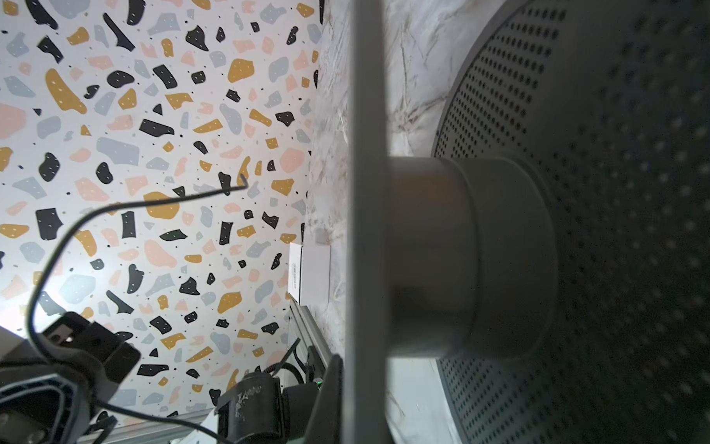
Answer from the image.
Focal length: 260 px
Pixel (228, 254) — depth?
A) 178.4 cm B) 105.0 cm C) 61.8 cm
C
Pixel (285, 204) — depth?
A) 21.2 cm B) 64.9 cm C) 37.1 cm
B
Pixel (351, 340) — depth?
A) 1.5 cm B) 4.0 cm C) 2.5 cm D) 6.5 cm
B
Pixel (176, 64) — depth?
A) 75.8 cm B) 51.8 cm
B
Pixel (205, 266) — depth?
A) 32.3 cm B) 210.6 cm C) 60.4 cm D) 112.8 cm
C
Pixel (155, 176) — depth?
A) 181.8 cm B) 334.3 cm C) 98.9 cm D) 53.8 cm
D
